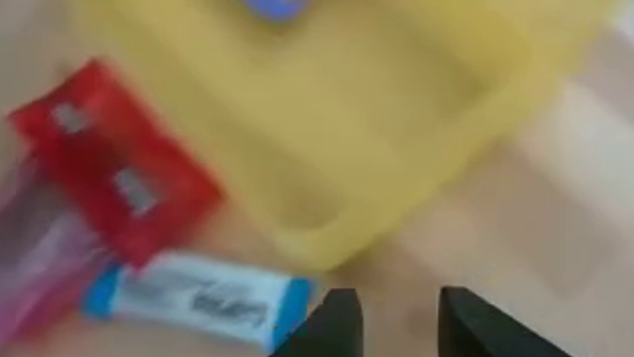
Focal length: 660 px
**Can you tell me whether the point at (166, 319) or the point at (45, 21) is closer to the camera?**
point at (166, 319)

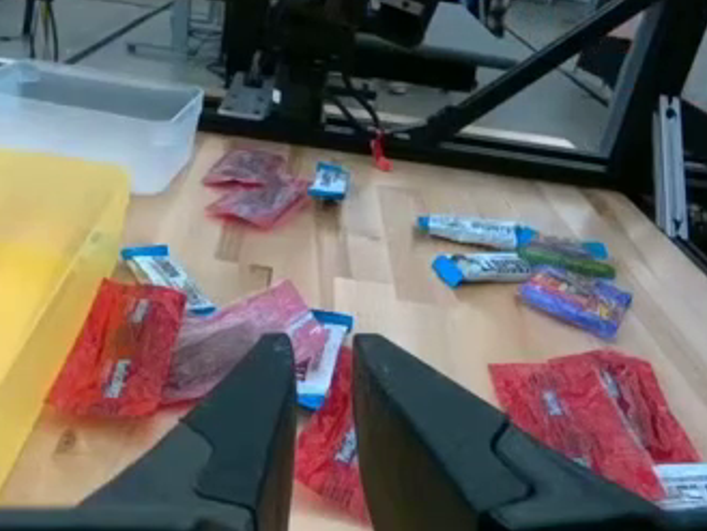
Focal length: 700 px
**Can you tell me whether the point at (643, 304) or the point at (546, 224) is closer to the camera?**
point at (643, 304)

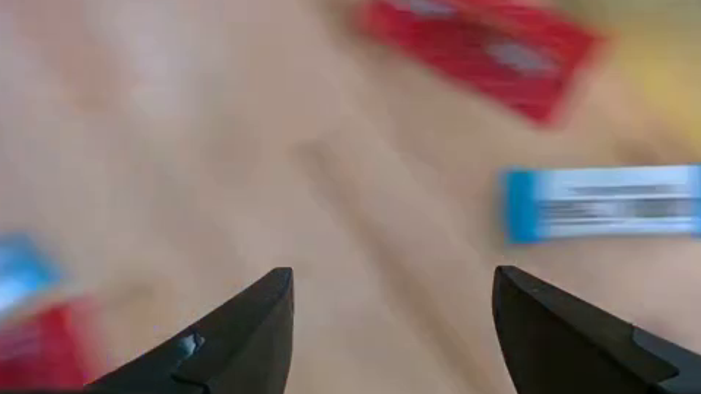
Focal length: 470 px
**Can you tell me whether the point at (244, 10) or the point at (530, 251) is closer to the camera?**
point at (530, 251)

